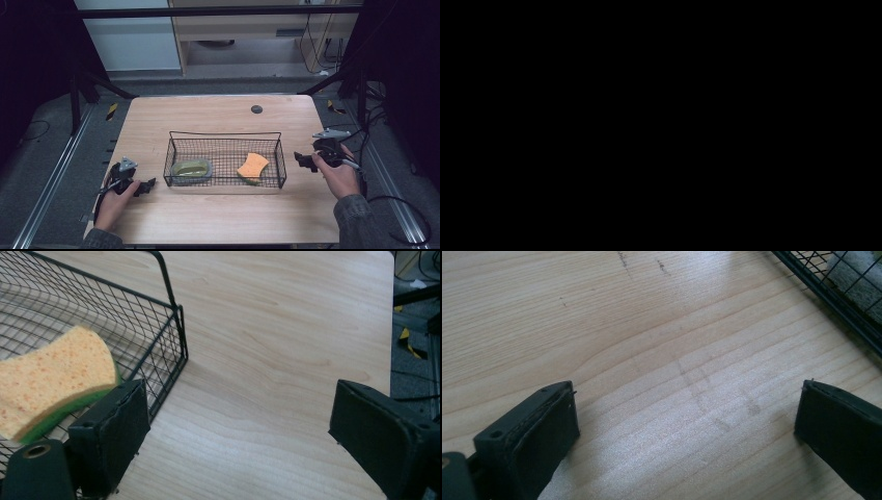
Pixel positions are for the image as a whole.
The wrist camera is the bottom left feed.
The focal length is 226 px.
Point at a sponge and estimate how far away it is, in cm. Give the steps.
Pixel: (51, 380)
Edge pixels: (35, 350), (66, 416)
Apparent span = √((66 − 35)² + (416 − 350)²) = 73 px
True span ≈ 6.5 cm
Depth = focal length × true span / apparent span = 226 × 6.5 / 73 = 20.1 cm
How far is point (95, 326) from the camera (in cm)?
24.6
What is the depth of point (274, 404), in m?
0.213
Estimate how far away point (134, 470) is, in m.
0.182
